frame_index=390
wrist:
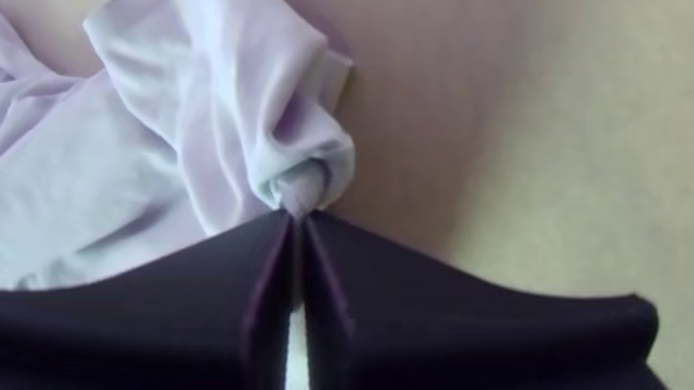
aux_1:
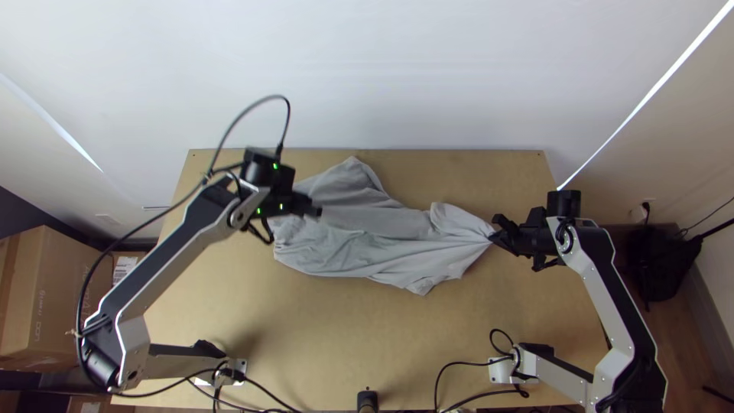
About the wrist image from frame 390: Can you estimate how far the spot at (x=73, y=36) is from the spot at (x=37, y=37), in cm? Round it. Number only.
5
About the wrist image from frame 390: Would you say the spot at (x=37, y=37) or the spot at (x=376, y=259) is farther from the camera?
spot at (x=37, y=37)
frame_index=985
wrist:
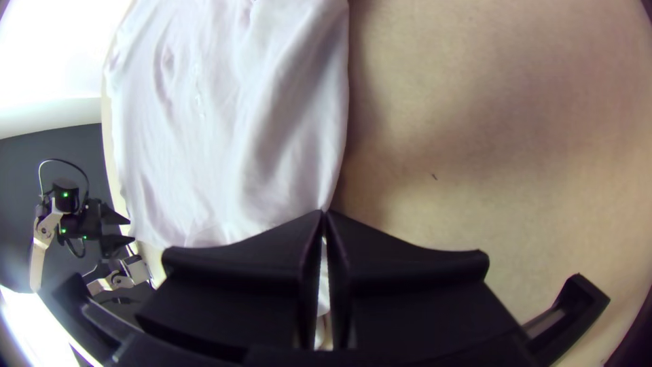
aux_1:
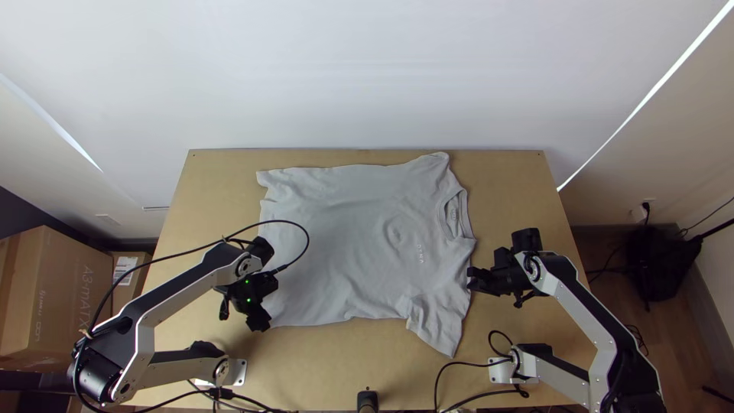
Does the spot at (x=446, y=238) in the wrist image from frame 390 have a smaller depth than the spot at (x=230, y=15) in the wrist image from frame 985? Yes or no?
No.
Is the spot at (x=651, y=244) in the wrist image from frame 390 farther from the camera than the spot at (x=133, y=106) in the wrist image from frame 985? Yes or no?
No.
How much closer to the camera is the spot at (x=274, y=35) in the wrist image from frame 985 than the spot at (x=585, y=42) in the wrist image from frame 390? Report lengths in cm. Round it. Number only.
6
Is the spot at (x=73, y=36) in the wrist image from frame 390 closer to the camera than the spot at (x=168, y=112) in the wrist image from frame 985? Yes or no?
No.
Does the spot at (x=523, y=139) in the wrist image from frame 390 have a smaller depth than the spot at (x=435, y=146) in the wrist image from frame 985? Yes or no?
No.
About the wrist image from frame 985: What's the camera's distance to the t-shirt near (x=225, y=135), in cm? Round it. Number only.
17
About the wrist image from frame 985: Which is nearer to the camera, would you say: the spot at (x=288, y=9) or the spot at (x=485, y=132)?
spot at (x=485, y=132)
